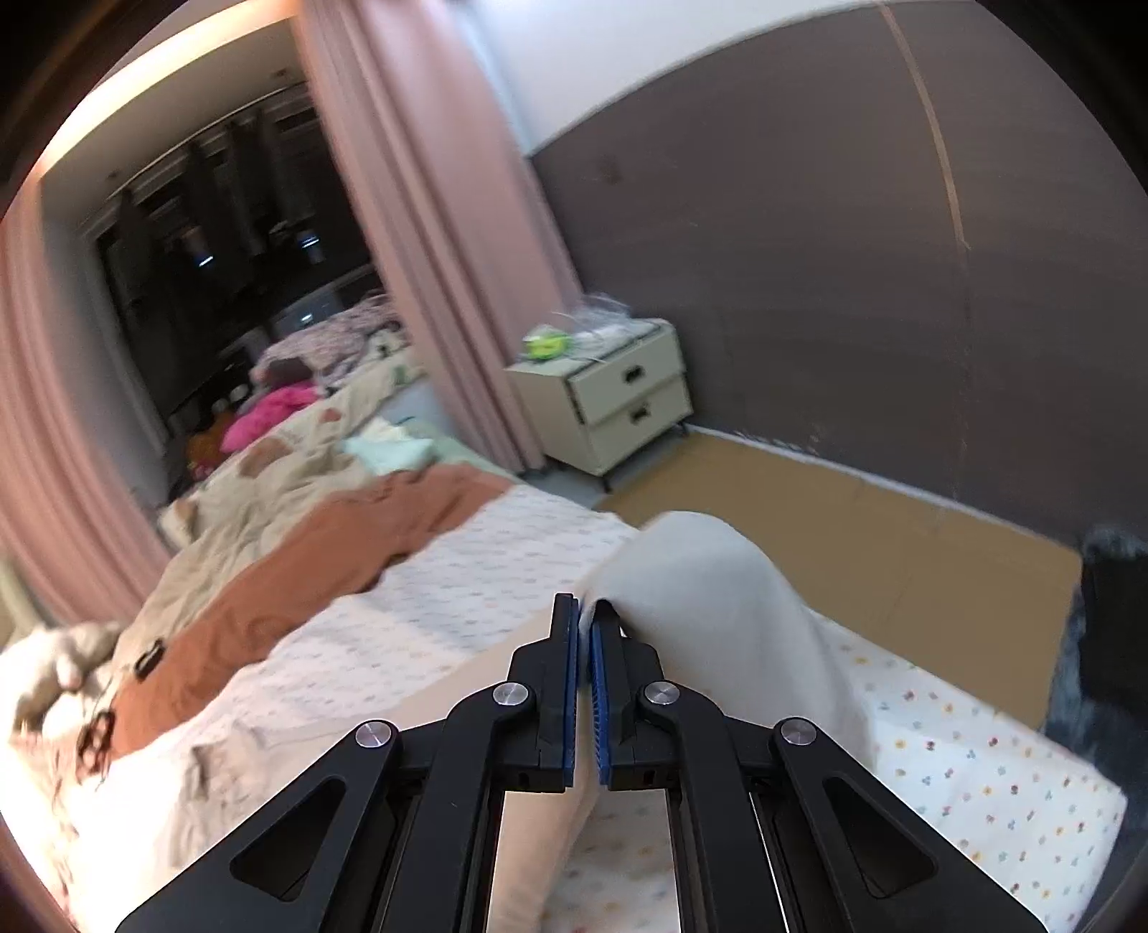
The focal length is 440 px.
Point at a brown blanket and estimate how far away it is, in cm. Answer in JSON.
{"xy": [352, 536], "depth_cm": 65.2}
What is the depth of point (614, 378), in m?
1.251
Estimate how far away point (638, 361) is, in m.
1.278
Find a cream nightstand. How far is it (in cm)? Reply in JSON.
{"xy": [592, 413], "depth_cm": 124.6}
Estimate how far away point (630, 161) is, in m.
1.048
